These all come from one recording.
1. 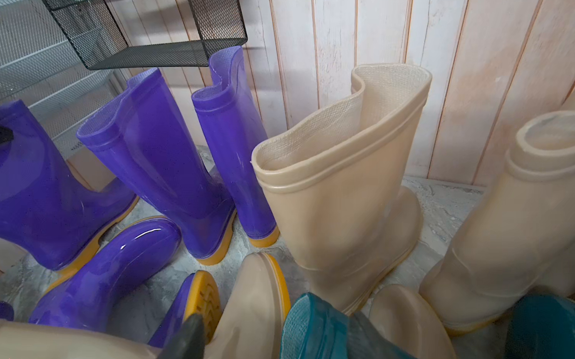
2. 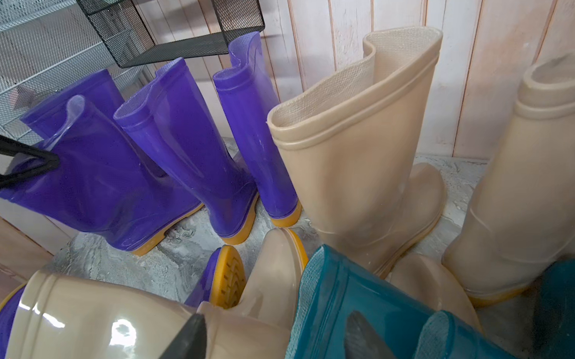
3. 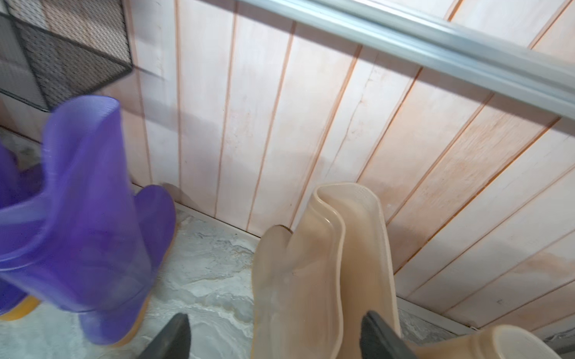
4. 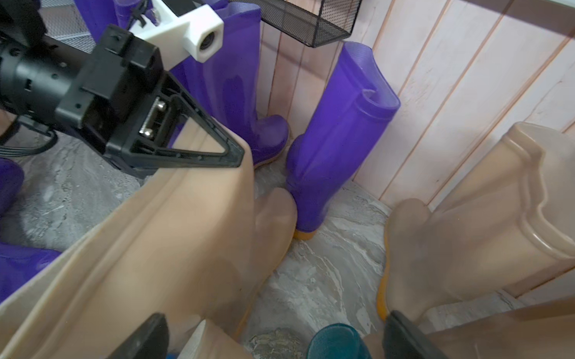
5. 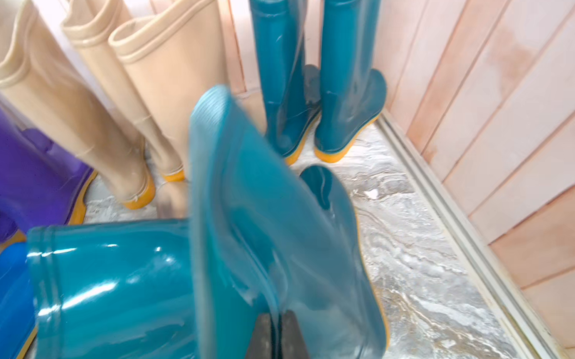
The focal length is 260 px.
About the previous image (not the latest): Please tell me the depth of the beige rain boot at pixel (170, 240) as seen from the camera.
It's about 16.4 centimetres away.
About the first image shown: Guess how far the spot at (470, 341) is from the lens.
Estimated at 31.0 centimetres.
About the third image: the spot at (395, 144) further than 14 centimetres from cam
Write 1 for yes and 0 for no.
1
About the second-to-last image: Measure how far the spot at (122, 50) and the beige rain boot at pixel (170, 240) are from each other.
Close to 11.5 centimetres.
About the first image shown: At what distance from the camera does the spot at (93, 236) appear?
It's roughly 48.2 centimetres from the lens.
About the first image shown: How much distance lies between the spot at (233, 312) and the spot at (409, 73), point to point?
Approximately 28.8 centimetres.
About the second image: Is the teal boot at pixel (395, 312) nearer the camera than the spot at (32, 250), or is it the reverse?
The teal boot at pixel (395, 312) is nearer.
